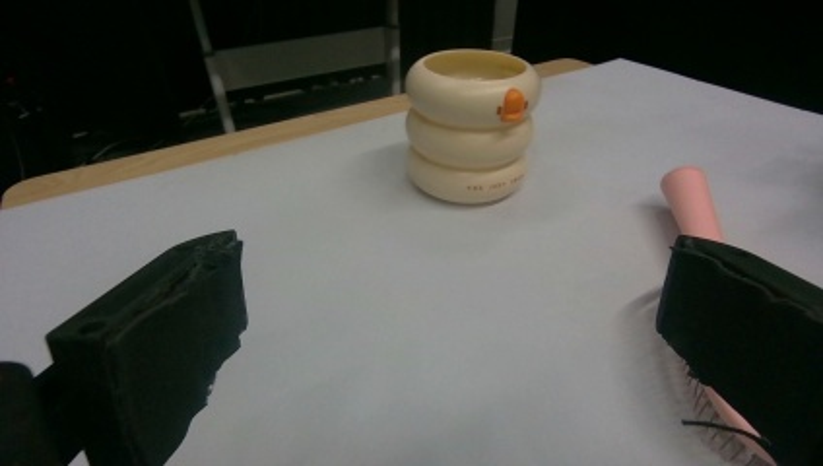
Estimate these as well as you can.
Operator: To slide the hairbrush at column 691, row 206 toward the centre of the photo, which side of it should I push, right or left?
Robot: right
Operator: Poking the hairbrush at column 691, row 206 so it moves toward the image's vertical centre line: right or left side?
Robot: right
